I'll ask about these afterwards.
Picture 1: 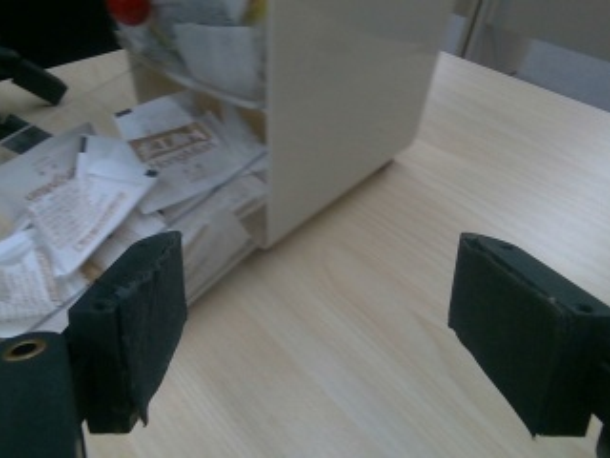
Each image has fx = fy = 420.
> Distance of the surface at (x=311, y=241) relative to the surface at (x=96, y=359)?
206 millimeters
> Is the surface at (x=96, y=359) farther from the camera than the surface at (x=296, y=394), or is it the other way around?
The surface at (x=296, y=394) sits farther back.
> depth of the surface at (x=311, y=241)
Roughly 267 millimeters.
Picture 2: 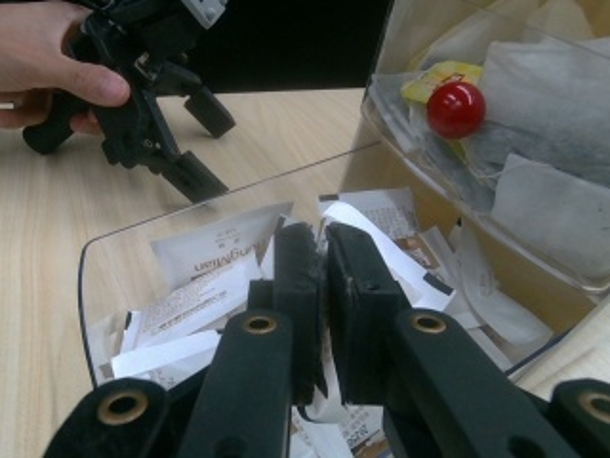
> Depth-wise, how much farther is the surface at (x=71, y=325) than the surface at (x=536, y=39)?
The surface at (x=71, y=325) is 74 millimeters farther back.
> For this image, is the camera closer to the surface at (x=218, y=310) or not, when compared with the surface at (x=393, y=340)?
no
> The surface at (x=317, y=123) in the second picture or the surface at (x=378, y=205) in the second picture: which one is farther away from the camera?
The surface at (x=317, y=123) in the second picture sits farther back.
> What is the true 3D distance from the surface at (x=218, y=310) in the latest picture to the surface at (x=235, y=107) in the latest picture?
They're about 284 millimeters apart.
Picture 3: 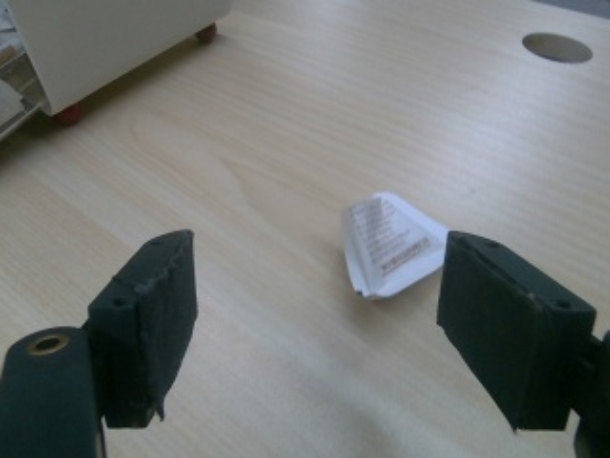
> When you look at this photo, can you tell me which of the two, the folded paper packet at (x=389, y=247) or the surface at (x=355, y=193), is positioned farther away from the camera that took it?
The surface at (x=355, y=193) is deeper.
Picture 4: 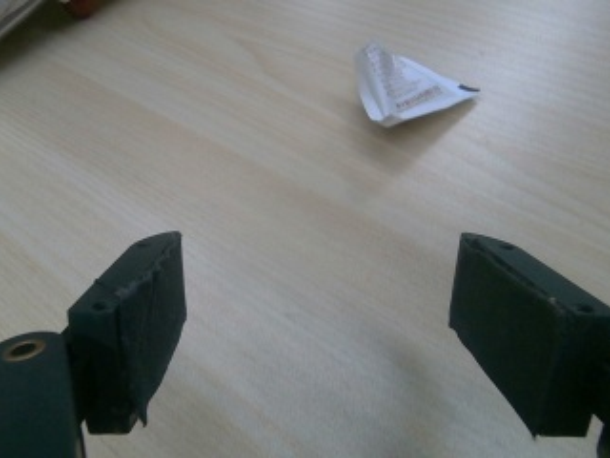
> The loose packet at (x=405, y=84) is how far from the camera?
Somewhere near 181 millimeters.
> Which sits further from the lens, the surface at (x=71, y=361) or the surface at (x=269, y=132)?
It would be the surface at (x=269, y=132).
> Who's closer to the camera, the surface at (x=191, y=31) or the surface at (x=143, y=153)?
The surface at (x=143, y=153) is nearer.
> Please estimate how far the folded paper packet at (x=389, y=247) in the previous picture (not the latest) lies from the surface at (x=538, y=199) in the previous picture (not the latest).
Best guess: 96 millimeters.
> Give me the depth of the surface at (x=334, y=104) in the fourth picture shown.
Maybe 192 millimeters.
